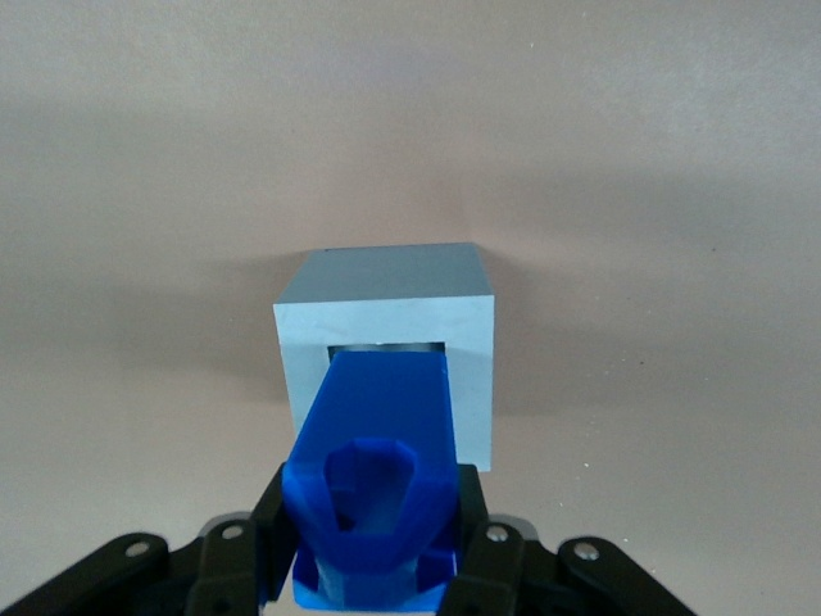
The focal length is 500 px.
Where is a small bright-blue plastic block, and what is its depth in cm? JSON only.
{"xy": [372, 471], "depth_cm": 14.3}
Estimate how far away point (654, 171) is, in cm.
25.5
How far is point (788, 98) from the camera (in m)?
0.242
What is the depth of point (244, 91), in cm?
24.1
